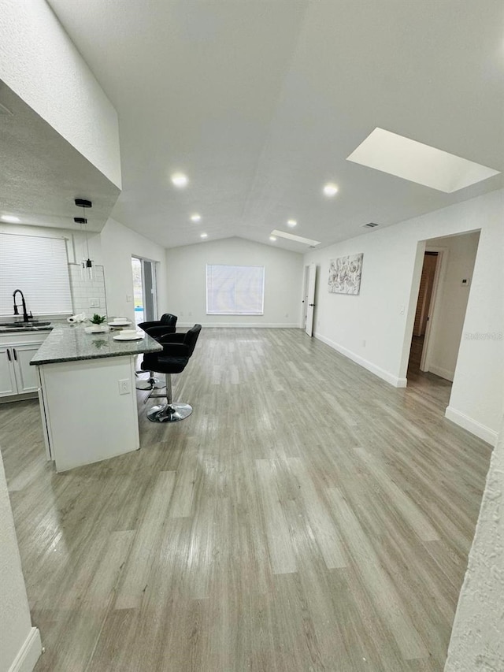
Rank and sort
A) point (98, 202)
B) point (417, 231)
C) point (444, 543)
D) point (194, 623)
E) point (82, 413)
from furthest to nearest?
point (417, 231), point (98, 202), point (82, 413), point (444, 543), point (194, 623)

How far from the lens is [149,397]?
3.25 metres

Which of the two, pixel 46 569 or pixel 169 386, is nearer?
pixel 46 569

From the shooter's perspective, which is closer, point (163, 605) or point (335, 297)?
point (163, 605)

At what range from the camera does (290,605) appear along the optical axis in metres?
1.27

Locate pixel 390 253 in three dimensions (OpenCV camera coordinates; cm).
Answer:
(219, -130, 427)

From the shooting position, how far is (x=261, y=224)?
19.6 feet

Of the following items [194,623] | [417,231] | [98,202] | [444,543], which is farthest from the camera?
[417,231]

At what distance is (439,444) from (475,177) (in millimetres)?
2537

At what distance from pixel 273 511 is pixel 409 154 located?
3447 mm

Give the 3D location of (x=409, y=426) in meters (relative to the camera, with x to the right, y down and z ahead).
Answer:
(1.69, 0.98, 2.92)

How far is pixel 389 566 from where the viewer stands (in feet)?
4.80

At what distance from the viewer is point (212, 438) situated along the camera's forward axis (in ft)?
8.55

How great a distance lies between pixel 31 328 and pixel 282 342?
4.96 m

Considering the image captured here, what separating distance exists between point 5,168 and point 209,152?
5.45 feet

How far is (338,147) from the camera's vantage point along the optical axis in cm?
239

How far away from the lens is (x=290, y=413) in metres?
3.14

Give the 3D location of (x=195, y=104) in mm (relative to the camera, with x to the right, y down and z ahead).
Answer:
(-405, -1664, 1946)

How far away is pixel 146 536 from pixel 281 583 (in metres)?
0.81

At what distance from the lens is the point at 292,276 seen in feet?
28.4

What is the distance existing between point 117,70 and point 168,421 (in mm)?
2780

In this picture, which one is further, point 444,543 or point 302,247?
point 302,247

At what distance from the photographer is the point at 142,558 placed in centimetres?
147
